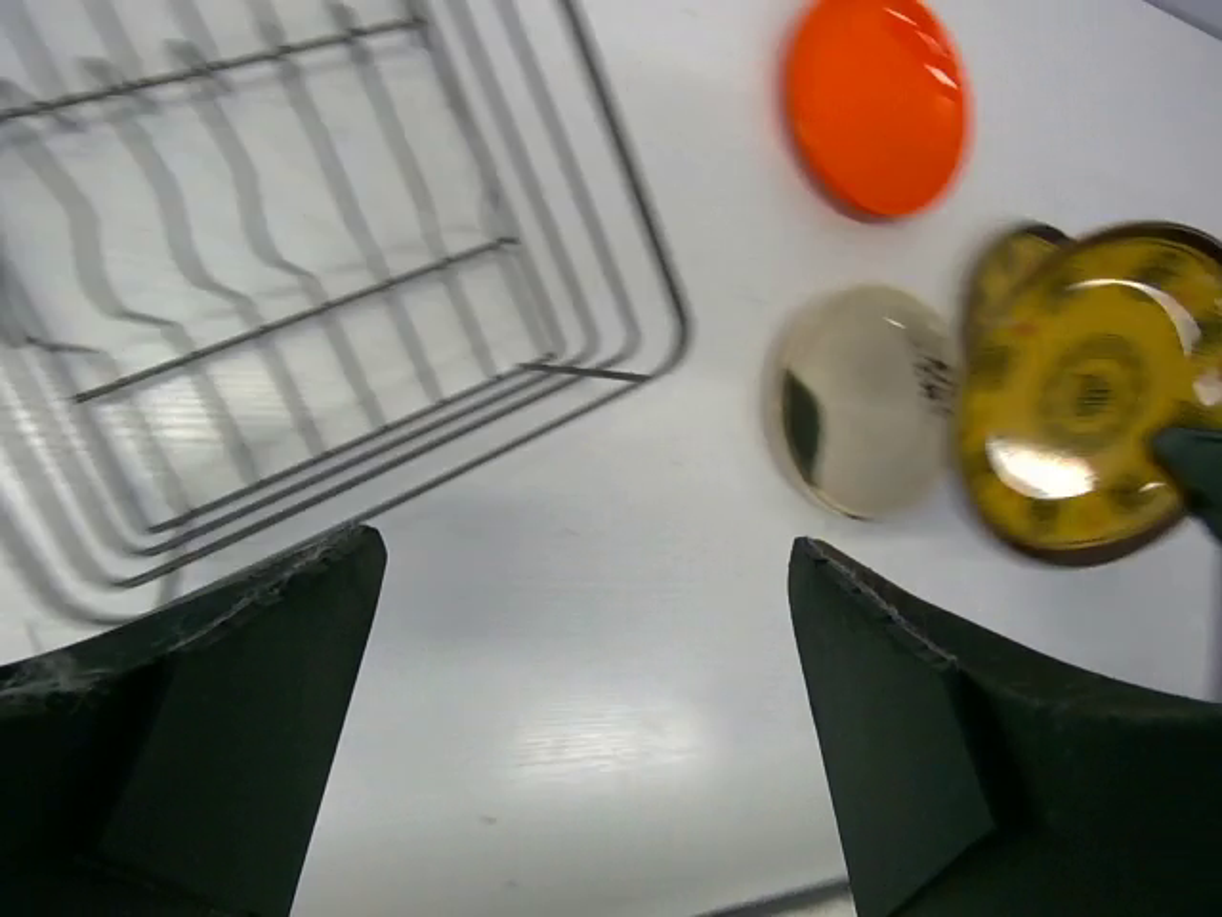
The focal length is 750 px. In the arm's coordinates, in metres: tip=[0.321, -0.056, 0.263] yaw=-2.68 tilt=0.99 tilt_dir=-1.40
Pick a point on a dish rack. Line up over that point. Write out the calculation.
Dish rack: at (337, 249)
Spot straight below the gripper: (403, 517)
Offset right in the picture ≈ -0.036 m
Offset up in the picture ≈ 0.130 m
Picture right, in the arm's axes = (cos(yaw), sin(yaw)) = (cos(-2.68), sin(-2.68)) = (-0.895, -0.445)
Picture up, in the arm's axes = (-sin(yaw), cos(yaw)) = (0.445, -0.895)
Move = offset right · picture right + offset up · picture up = -0.036 · (-0.895, -0.445) + 0.130 · (0.445, -0.895) = (0.090, -0.100) m
Goal = tip + move = (0.321, -0.056) + (0.090, -0.100) = (0.411, -0.156) m
Distance to move = √(0.090² + (-0.100)²) = 0.135 m
Lined up before moving (within 0.02 m)? 0.135 ≥ 0.02, so no
